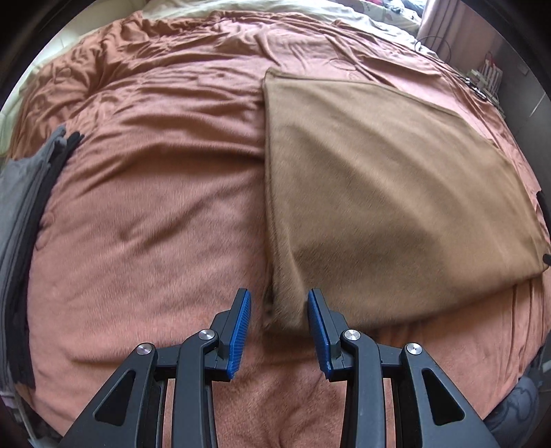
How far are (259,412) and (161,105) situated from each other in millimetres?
340

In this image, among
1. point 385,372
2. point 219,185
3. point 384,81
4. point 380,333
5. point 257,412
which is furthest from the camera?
point 384,81

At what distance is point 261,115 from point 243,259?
0.155 m

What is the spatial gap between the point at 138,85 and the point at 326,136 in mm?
377

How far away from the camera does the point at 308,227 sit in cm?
13.4

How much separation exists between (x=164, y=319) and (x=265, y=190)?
112 mm

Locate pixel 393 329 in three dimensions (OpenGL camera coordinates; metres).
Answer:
(0.080, -0.062, -0.119)

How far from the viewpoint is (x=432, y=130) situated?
0.209 metres

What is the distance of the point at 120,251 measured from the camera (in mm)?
135

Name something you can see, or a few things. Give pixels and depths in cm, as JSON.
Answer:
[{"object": "big bed cover", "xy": [154, 213], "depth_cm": 14.6}, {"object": "tan garment", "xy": [389, 193], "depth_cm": 14.6}]

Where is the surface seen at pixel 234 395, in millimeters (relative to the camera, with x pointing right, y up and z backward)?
(-26, -94, -101)

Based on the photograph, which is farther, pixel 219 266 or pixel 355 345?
pixel 219 266

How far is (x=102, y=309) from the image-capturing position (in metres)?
0.114

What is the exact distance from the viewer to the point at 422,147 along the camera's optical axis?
0.184m

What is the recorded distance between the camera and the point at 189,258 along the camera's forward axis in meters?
0.135

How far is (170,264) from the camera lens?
0.436 ft

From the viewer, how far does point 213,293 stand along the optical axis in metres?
0.127

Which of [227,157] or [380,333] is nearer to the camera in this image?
[380,333]
